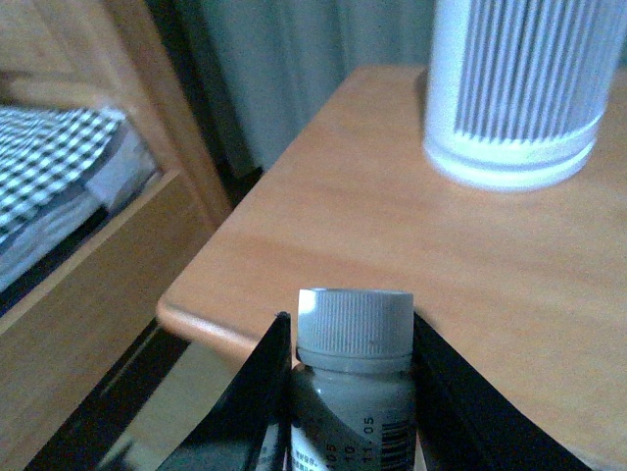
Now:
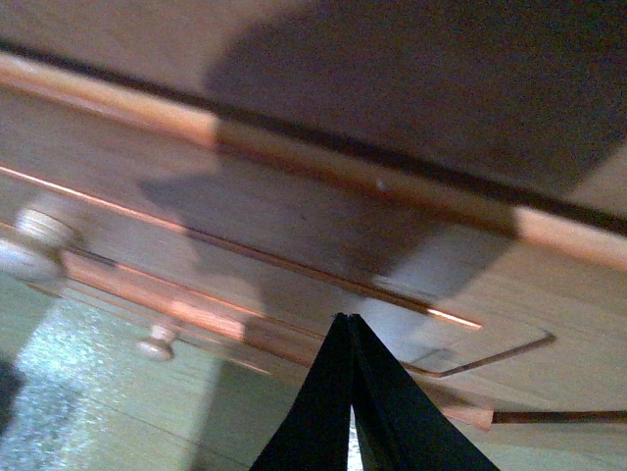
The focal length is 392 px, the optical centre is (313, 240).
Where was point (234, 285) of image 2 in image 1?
out of view
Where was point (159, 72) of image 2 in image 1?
out of view
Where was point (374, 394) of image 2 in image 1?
on the gripper
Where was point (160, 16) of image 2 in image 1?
out of view
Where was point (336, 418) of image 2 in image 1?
on the gripper
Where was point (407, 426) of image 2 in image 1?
on the gripper
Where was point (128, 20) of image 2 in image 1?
out of view
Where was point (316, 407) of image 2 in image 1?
on the gripper
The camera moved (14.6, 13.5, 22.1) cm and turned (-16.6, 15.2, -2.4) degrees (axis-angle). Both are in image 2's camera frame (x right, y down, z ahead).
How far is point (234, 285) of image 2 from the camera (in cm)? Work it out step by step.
Same point in image 1: out of view, so can't triangulate
Estimated depth ~ 12.3 cm
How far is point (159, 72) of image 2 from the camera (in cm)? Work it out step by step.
Same point in image 1: out of view, so can't triangulate
Estimated depth ~ 6.6 cm
